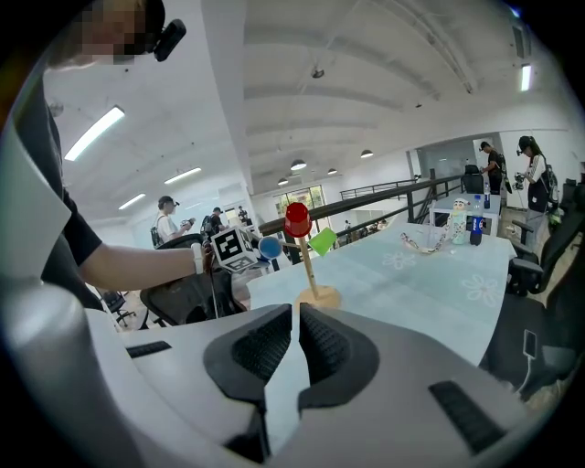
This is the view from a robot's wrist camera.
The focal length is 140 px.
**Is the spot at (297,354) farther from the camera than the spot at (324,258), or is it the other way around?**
spot at (324,258)

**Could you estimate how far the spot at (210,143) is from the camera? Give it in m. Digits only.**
3.19

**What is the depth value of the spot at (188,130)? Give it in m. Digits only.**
2.38

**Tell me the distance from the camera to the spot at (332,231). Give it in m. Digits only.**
0.41

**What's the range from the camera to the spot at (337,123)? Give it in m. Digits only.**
3.89

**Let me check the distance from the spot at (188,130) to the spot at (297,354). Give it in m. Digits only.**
4.43

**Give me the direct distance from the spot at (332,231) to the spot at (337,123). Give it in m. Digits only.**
5.36

